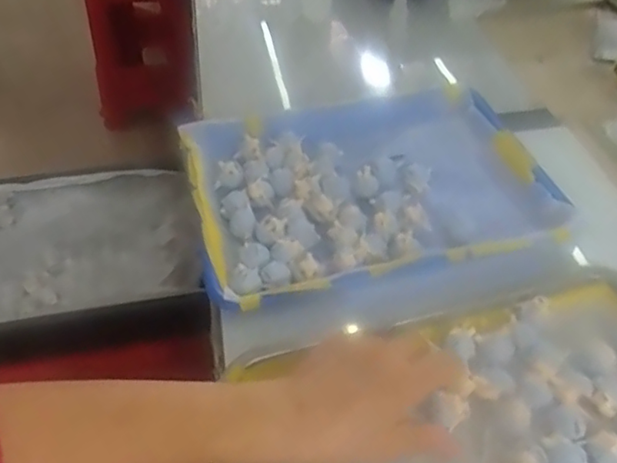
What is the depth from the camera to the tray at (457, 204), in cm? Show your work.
Edges: (202, 270), (571, 209)
True size across the line of sight ≈ 36.0 cm
Apparent size = sqrt((571 - 202)^2 + (270 - 209)^2) = 374 px
Focal length ≈ 610 px
Depth = focal length * true size / apparent size = 610 * 36.0 / 374 = 58.7 cm
